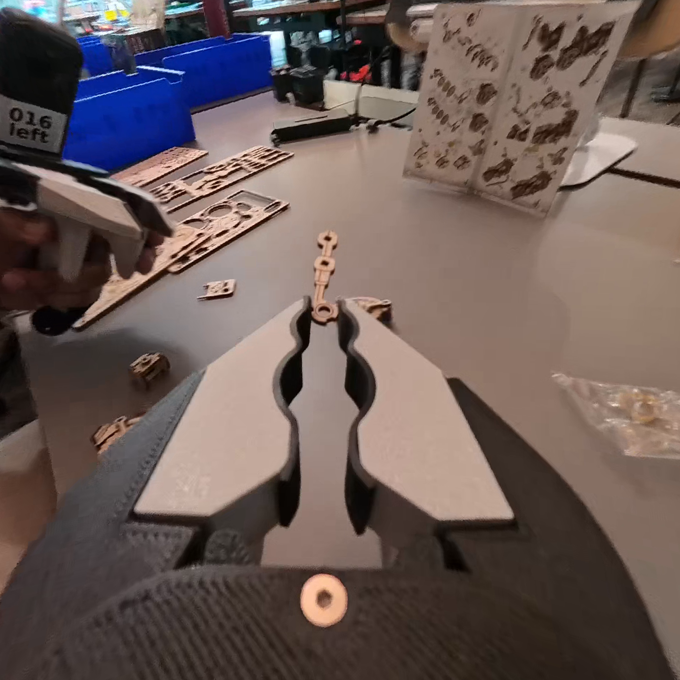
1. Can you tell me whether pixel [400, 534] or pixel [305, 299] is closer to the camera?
pixel [400, 534]
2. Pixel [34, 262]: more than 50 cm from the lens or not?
no
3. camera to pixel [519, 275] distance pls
approx. 32.2 cm
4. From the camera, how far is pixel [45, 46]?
approx. 23.6 cm
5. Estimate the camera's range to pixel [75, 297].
approx. 27.1 cm
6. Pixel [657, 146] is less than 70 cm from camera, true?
yes
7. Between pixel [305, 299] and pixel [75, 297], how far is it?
approx. 22.6 cm
